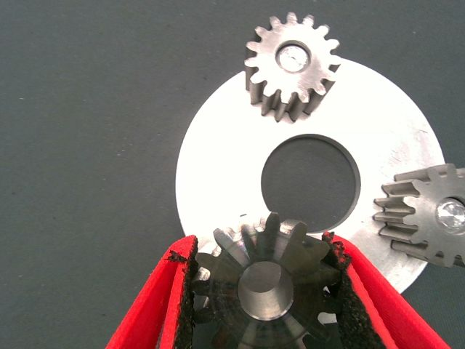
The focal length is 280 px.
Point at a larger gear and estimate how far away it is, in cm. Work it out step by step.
Pixel: (264, 283)
Opposite edges: (194, 280), (338, 280)
Size in the image = 338 - 194 = 144 px
Real size ≈ 4.1 cm
Depth = focal length * real size / size in the image = 280 * 4.1 / 144 = 8.0 cm
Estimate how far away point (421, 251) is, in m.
0.116
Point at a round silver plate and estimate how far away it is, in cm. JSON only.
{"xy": [365, 116], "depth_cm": 14.7}
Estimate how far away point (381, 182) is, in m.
0.143
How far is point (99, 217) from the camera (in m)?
0.144
